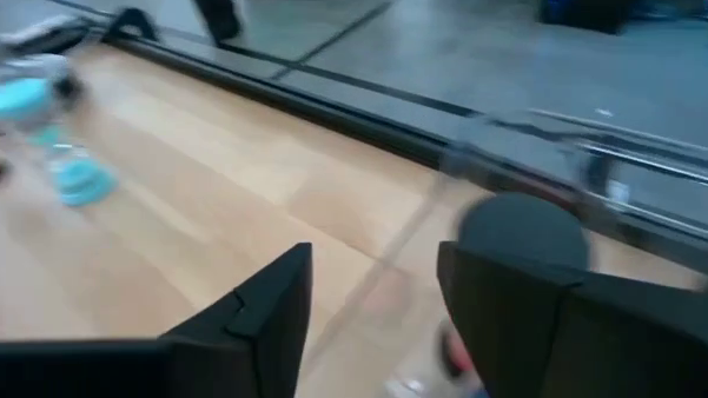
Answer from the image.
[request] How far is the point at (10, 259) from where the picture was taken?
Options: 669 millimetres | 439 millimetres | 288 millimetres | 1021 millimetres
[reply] 288 millimetres
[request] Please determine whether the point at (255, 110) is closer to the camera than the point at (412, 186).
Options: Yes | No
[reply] No
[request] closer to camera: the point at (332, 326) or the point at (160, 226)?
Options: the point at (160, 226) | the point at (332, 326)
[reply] the point at (332, 326)
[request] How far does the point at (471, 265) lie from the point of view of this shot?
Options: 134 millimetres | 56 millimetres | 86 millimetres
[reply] 86 millimetres
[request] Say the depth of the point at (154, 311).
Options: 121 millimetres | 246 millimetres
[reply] 246 millimetres
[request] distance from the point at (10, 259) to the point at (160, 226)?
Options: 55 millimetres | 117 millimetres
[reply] 117 millimetres
